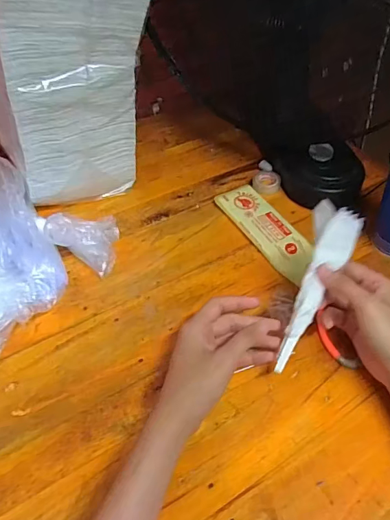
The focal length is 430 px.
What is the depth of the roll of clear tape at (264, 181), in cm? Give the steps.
Endpoints: (251, 183), (280, 183)
True size ≈ 3.9 cm
Size in the image = 280 - 251 = 29 px
Depth = focal length × true size / size in the image = 430 × 3.9 / 29 = 57.8 cm
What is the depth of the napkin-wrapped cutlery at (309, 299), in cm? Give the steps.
Endpoints: (325, 199), (282, 371)
True size ≈ 16.4 cm
Size in the image = √((325 - 282)² + (371 - 199)²) = 177 px
Depth = focal length × true size / size in the image = 430 × 16.4 / 177 = 39.8 cm
